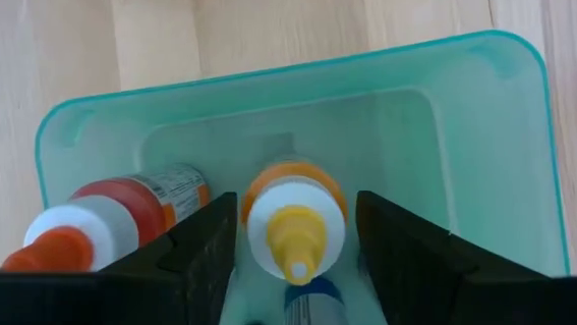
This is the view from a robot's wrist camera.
> Which of the orange-tipped bottle at (95, 229) or the blue-topped bottle at (313, 296) survives longer if the picture is cropped upward from its bottom?
the orange-tipped bottle
> If you moved straight from the lens to each object at the same pace, which trip, to the orange-tipped bottle at (95, 229) or the blue-topped bottle at (313, 296), would be quicker?
the orange-tipped bottle
> If the gripper's lateral error is its position minus the orange-tipped bottle at (95, 229)'s, with rightward positive in the camera view, is that error negative or positive?
positive
> Would the left-right distance between the yellow-tipped bottle at (296, 232) and the orange-tipped bottle at (95, 229) start shrinking if the yellow-tipped bottle at (296, 232) rolled toward the left of the picture?
yes
> To make the blue-topped bottle at (313, 296) as far from the camera as the yellow-tipped bottle at (296, 232), which way would the blue-topped bottle at (313, 296) need to move, away from the camera or toward the camera?
toward the camera
> Viewing this photo on a small screen that starts at the top and scrolls down, which of the yellow-tipped bottle at (296, 232) or the blue-topped bottle at (313, 296) comes into view first?
the yellow-tipped bottle
